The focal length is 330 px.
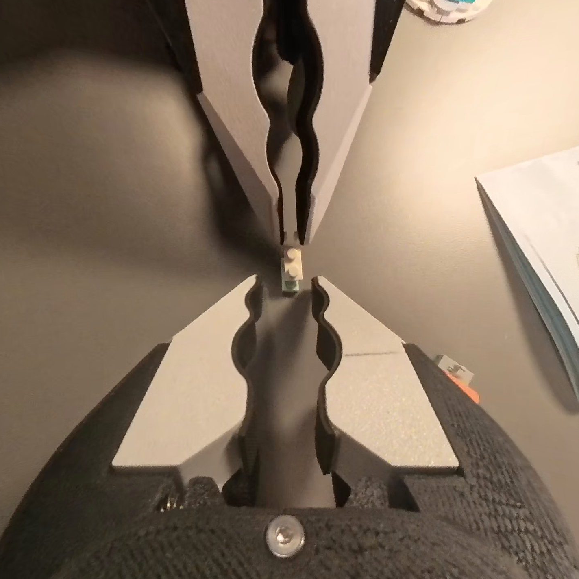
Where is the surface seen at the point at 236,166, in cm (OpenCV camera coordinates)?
(-2.1, -4.8, 13.4)

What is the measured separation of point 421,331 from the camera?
0.16m

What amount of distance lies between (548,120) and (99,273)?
25.4cm

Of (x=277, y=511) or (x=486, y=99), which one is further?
(x=486, y=99)

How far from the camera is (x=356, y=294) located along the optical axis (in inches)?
6.30

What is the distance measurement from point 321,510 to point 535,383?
6.11 inches

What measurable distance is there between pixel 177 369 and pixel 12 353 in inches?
4.18

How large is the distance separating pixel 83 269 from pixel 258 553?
0.15m

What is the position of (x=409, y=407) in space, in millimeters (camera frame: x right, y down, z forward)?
(28, 27, 74)

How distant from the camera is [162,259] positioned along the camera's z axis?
0.512 ft

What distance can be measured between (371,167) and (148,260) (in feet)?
0.40

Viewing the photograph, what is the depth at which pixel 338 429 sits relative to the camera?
69 mm

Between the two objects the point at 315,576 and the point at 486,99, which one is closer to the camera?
the point at 315,576

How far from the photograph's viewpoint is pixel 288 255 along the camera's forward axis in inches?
6.00

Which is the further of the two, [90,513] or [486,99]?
[486,99]

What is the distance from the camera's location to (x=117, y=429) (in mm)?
69

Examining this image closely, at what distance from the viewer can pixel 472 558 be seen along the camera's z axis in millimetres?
45

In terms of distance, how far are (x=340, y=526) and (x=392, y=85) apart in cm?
21.2

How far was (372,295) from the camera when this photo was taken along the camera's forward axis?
160 millimetres

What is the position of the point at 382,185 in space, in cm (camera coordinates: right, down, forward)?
(4.9, -5.4, 17.5)

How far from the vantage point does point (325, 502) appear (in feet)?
0.45
